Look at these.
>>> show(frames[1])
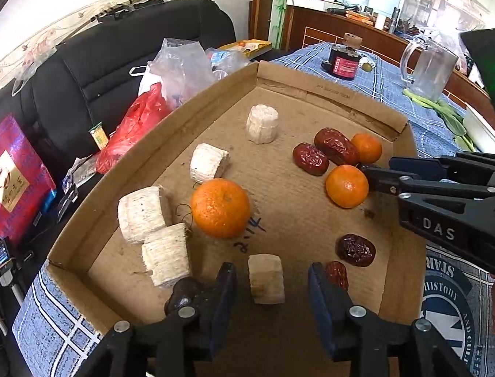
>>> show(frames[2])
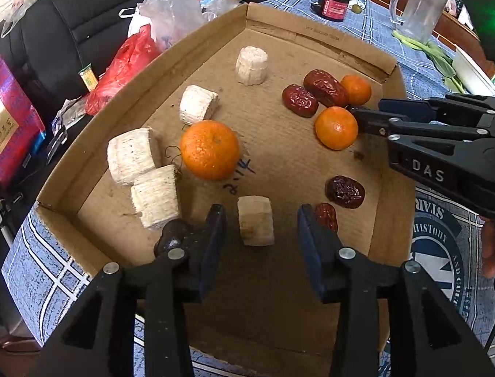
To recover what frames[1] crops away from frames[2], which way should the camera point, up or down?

down

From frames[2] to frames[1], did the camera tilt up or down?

up

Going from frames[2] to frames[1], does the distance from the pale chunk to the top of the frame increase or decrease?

increase

